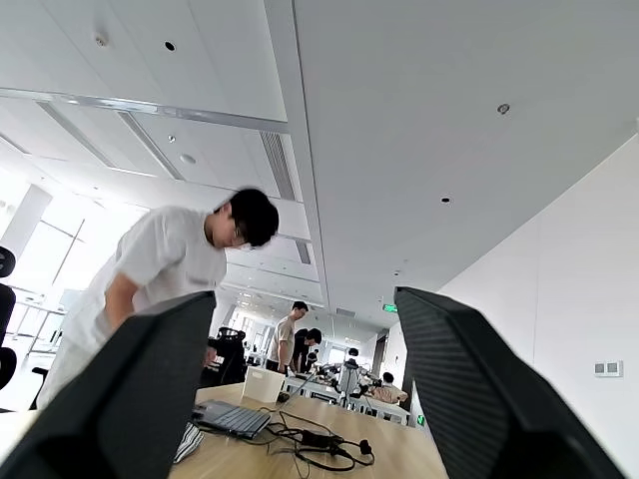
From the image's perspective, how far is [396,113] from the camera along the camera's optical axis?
56.82 inches

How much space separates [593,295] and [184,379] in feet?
5.808

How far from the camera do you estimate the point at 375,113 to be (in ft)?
4.812

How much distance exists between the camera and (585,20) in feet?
3.154

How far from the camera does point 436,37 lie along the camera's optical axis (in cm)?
111.4

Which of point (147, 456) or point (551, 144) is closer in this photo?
point (147, 456)

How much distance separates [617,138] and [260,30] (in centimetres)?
163.1

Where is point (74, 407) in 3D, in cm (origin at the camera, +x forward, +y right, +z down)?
(5.1, -4.1, 2.5)

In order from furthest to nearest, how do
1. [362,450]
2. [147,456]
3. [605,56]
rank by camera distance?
[605,56] → [362,450] → [147,456]

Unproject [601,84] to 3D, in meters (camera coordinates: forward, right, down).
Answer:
(1.134, 1.088, -0.676)

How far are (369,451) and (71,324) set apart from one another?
0.912 metres

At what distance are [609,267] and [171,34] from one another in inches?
85.65

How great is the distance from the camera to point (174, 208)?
97.3 centimetres

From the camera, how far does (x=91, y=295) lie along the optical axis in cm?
89.7

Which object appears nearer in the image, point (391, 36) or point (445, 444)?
point (445, 444)

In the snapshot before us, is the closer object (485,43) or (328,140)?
(485,43)

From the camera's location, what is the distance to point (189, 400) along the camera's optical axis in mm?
84

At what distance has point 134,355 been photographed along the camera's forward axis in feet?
0.202

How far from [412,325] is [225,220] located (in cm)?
97.5

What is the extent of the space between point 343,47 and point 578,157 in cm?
123.4

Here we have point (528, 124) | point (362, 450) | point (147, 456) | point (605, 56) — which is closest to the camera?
point (147, 456)

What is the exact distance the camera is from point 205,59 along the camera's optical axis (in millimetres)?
1455

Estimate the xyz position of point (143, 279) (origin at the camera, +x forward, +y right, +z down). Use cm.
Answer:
(90.6, -51.7, 5.6)
